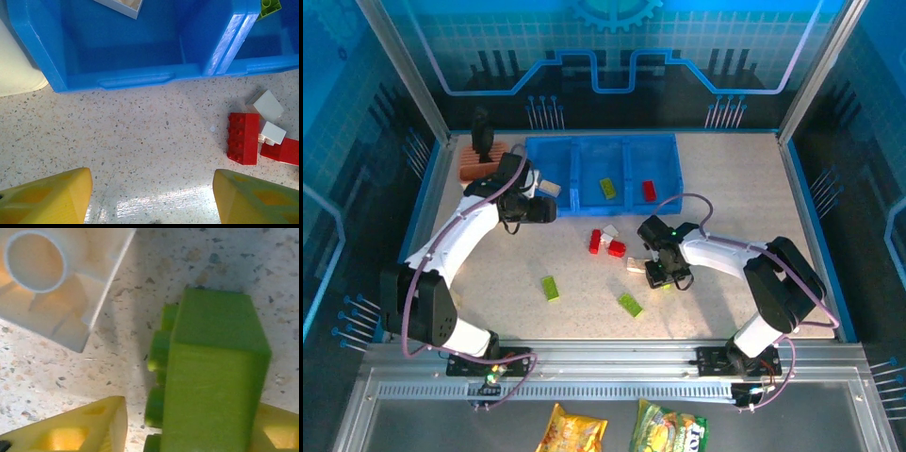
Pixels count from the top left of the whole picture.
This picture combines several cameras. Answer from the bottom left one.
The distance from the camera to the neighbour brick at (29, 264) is 60 millimetres.
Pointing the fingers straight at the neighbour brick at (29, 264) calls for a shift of 31 millimetres to the left and 53 millimetres up.
